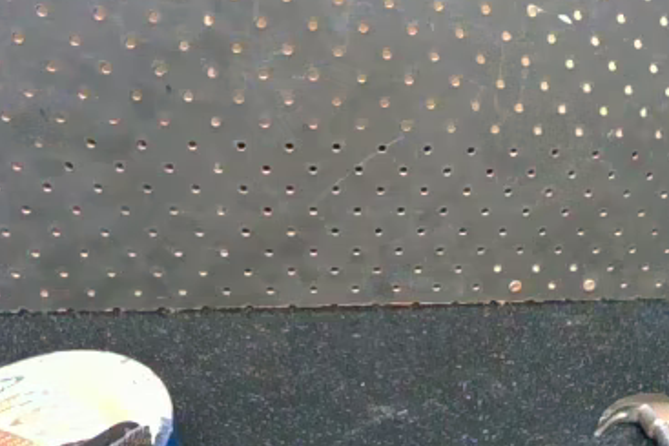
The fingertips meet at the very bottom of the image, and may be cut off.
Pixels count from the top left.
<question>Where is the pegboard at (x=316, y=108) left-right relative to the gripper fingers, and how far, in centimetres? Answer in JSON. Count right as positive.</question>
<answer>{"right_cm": -6}</answer>
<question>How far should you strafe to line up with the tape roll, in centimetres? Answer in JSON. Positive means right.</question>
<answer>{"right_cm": -16}</answer>
